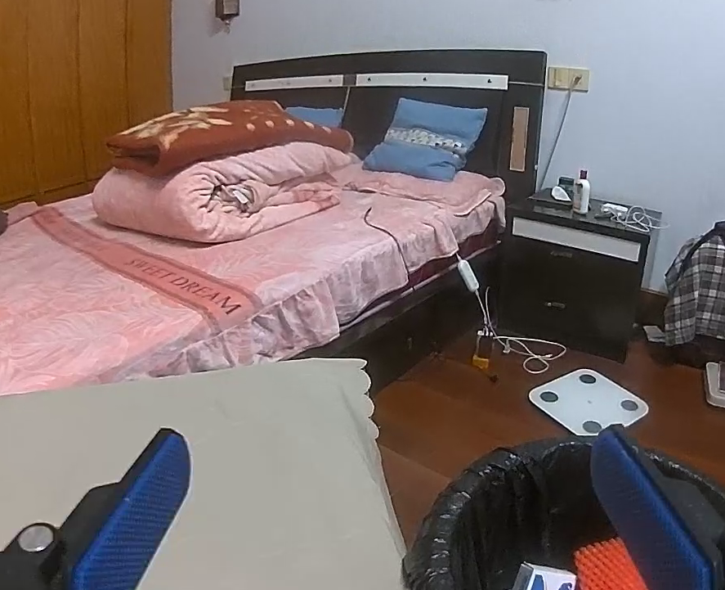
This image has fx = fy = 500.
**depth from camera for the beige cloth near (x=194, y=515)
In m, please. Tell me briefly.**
Close to 0.42 meters.

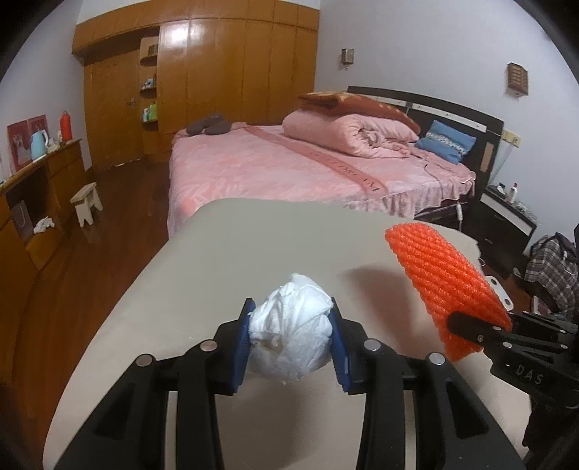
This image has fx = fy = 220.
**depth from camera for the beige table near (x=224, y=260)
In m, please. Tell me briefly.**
Close to 0.29 meters.

